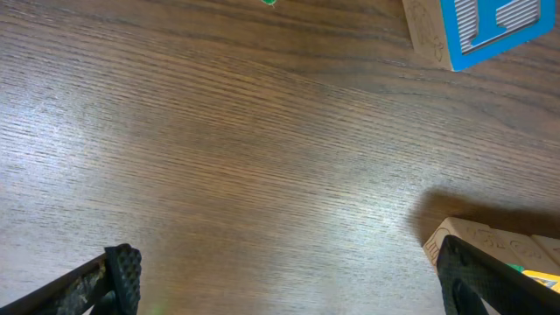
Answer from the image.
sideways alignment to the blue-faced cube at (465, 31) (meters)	right: 0.057
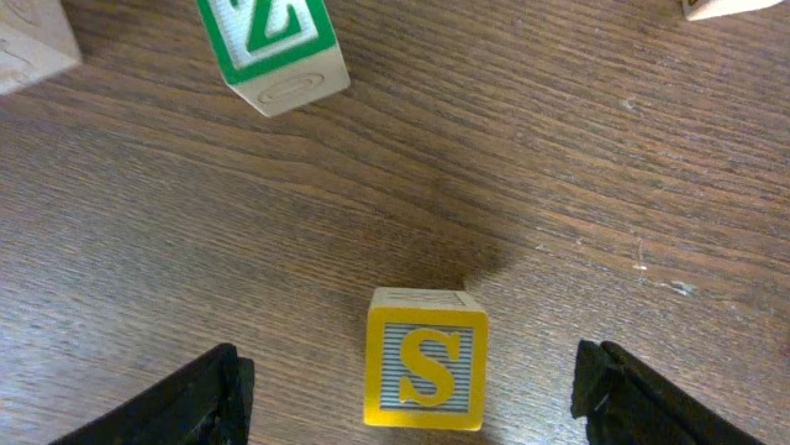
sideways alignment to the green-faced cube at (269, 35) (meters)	left: 0.029
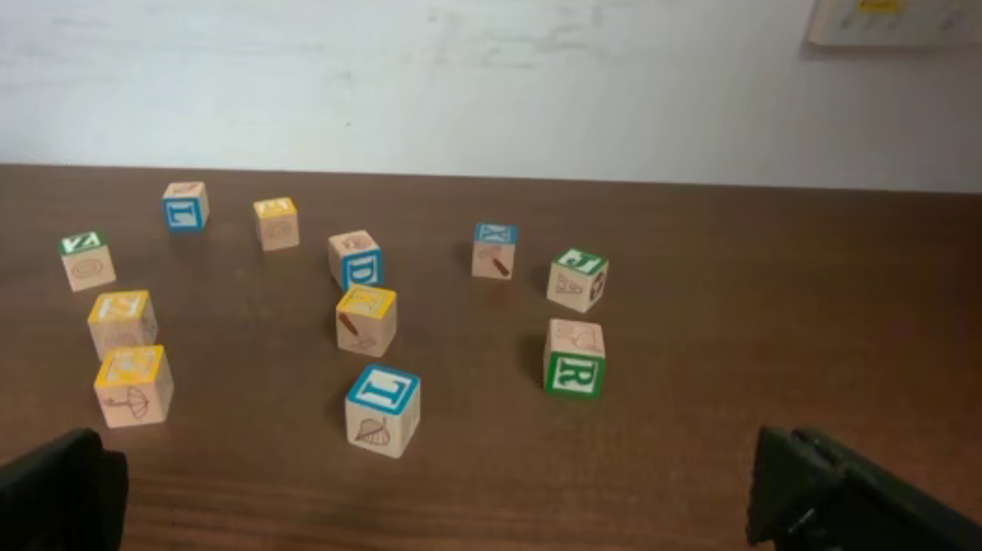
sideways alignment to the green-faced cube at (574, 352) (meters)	right: 0.093
